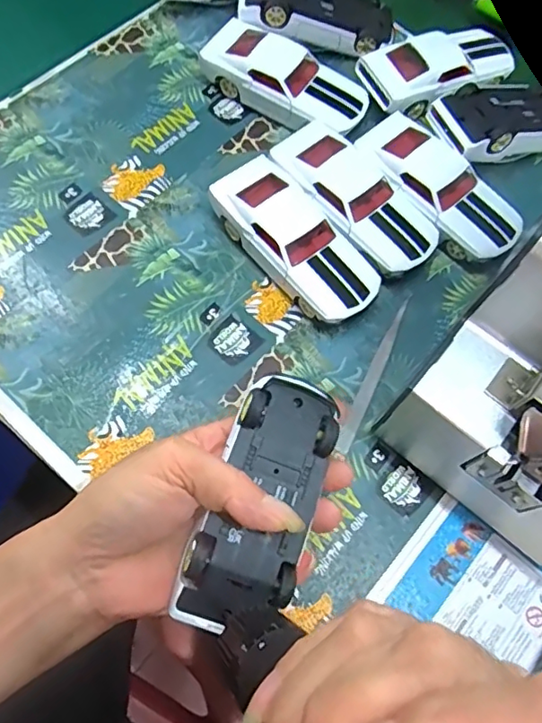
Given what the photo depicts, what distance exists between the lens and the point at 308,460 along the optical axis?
0.909 ft

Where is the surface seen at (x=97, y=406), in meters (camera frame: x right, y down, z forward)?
(-0.107, 0.028, 0.335)

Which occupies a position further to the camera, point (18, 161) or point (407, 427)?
point (18, 161)

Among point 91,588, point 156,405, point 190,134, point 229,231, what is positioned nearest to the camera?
point 91,588

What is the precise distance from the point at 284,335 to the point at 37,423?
16.4 centimetres

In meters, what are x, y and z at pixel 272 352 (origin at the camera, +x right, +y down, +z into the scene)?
(0.001, -0.006, 0.359)

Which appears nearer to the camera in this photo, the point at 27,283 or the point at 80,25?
the point at 27,283

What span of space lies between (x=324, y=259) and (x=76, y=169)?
0.639ft

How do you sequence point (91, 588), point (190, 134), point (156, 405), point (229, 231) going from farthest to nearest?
1. point (190, 134)
2. point (229, 231)
3. point (156, 405)
4. point (91, 588)

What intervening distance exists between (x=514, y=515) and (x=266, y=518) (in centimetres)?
15.7

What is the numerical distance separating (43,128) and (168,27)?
0.14 meters

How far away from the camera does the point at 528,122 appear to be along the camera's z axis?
40.7 cm

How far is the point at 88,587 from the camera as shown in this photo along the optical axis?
24.3 cm

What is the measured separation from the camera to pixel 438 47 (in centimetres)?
42.5

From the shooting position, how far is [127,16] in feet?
1.51

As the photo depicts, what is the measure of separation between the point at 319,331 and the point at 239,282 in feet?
0.21

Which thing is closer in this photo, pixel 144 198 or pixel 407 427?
pixel 407 427

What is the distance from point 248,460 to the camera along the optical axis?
270 millimetres

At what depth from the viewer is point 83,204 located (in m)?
0.39

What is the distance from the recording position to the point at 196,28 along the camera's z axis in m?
0.46

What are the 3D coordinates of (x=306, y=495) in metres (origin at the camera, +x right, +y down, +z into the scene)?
(0.018, 0.067, 0.272)

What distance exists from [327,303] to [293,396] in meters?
0.09

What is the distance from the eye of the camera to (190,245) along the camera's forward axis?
385mm
